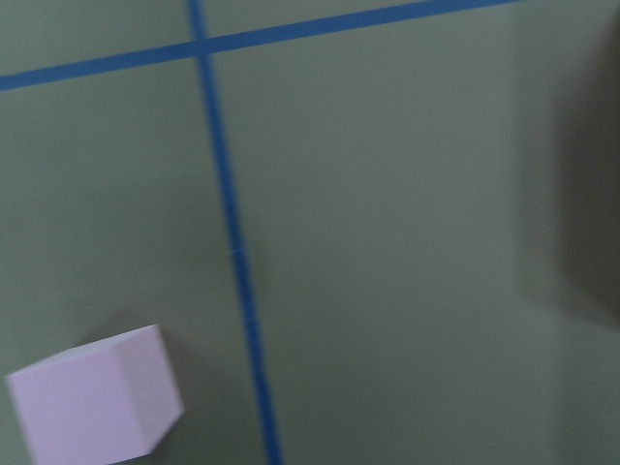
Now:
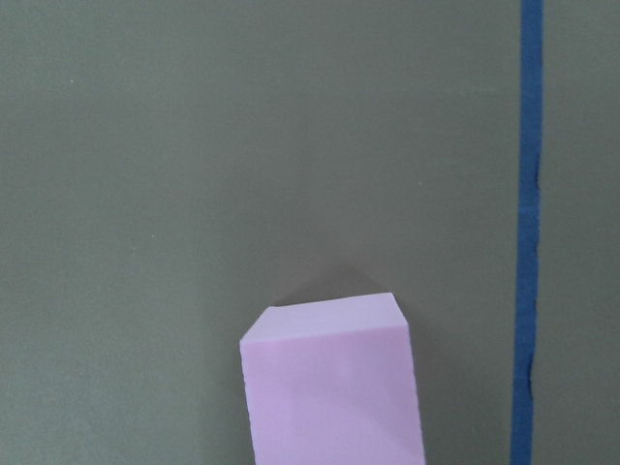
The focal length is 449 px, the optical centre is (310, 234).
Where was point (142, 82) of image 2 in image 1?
out of view
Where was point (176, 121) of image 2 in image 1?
out of view
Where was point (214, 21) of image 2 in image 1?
out of view
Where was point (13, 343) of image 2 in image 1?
out of view
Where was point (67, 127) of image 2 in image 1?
out of view
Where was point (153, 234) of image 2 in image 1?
out of view
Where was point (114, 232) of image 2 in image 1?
out of view
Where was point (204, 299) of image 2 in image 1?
out of view
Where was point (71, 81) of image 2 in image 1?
out of view
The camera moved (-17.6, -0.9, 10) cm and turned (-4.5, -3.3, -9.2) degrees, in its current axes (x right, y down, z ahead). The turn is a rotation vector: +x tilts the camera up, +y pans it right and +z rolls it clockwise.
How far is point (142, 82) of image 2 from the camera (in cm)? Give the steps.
Same point in image 1: out of view, so can't triangulate
Estimated depth ≈ 21.6 cm
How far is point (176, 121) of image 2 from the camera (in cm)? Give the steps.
Same point in image 1: out of view, so can't triangulate
Estimated depth ≈ 21.6 cm
